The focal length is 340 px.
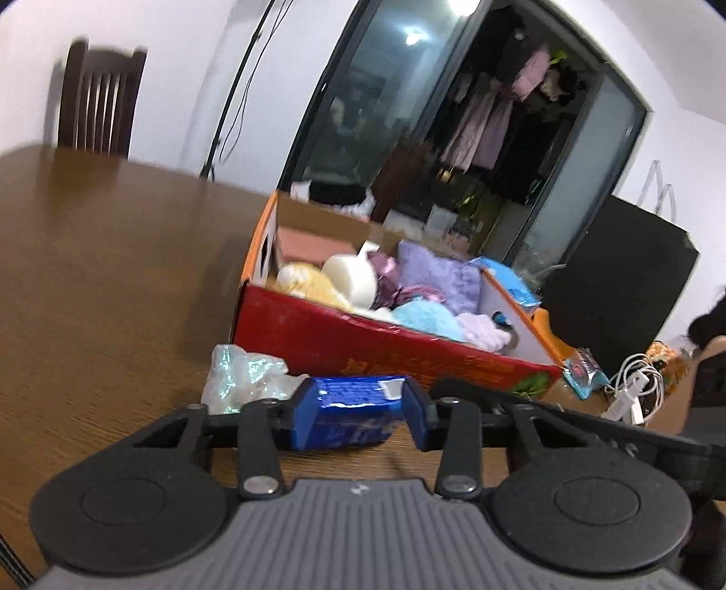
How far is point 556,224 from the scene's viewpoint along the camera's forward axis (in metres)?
2.188

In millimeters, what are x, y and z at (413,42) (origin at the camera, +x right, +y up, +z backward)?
(282, 1464, -1468)

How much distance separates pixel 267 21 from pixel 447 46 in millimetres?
1008

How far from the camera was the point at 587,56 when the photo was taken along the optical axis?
154.1 centimetres

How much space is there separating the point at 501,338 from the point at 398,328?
19.9cm

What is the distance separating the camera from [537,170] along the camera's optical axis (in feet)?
9.539

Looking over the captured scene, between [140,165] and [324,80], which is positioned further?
[324,80]

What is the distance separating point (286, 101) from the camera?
146.5cm

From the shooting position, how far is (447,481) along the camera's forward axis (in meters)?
0.062

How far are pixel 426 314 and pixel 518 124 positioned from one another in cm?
327.0

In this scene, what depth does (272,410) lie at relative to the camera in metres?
0.103

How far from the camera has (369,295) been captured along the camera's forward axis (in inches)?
12.50

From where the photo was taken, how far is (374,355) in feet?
0.799

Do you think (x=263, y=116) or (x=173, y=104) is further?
(x=263, y=116)

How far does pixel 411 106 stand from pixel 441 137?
1.390 m

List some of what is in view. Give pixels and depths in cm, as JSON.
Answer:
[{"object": "blue tissue pack", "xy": [350, 411], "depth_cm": 18.1}, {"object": "red cardboard box", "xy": [363, 345], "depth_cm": 23.6}]

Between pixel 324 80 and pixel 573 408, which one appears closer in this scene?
pixel 573 408

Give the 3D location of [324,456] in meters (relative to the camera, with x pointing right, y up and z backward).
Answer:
(-0.024, -0.098, -0.202)
